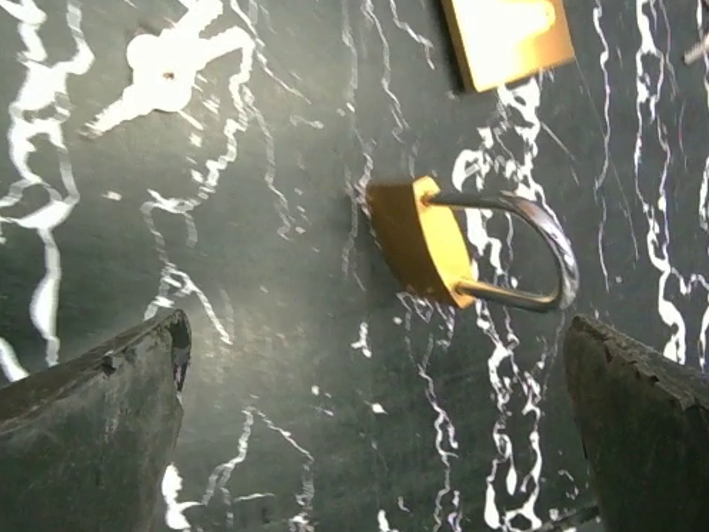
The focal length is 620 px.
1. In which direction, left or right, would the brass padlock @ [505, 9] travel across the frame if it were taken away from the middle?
Right.
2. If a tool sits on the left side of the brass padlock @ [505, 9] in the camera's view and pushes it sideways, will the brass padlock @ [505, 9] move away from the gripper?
Yes.
